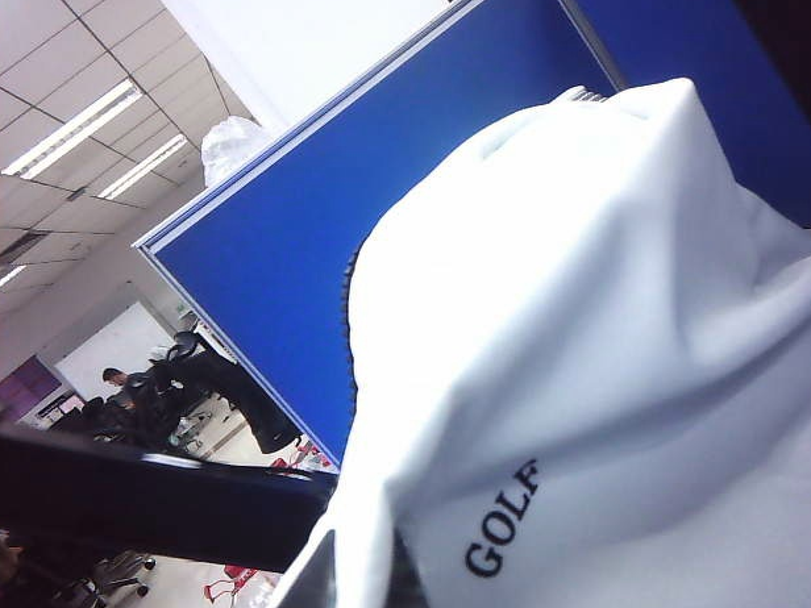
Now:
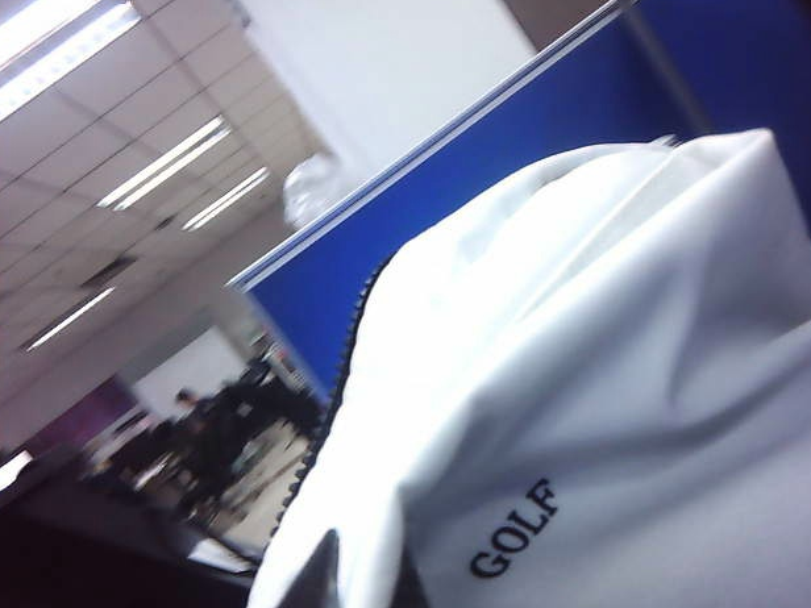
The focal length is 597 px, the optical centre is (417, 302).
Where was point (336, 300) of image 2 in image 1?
[253, 262]
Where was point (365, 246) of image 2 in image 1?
[281, 204]
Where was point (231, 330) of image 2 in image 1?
[156, 305]
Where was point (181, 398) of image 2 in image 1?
[107, 376]
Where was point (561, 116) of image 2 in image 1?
[477, 66]
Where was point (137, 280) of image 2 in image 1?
[51, 256]
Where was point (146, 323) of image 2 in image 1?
[64, 301]
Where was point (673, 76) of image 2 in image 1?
[585, 24]
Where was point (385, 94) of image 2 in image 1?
[303, 49]
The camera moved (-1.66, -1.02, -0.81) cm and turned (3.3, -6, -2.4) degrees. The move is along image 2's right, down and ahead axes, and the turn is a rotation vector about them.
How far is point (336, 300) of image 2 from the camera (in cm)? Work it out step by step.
Match in image 1: (253, 262)
Lens distortion: small
Corrected for the turn = (253, 262) rotated by (-3.3, 6, 2.4) degrees = (320, 292)
Disparity in x = 320 - 336 = -16 px
Pixels from centre = 320 - 417 = -97 px
Depth = (focal length * move right - pixels from centre * move ahead) / disparity = (597 * (-1.66) - (-97) * (-0.81)) / (-16) = (-991.02 - 78.57) / (-16) = -1069.59 / (-16) = 66.8 cm
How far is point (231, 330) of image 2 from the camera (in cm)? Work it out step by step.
Match in image 1: (156, 305)
Lens distortion: small
Corrected for the turn = (156, 305) rotated by (-3.3, 6, 2.4) degrees = (227, 329)
Disparity in x = 227 - 231 = -4 px, too small to triangulate
Depth ≈ 415.3 cm
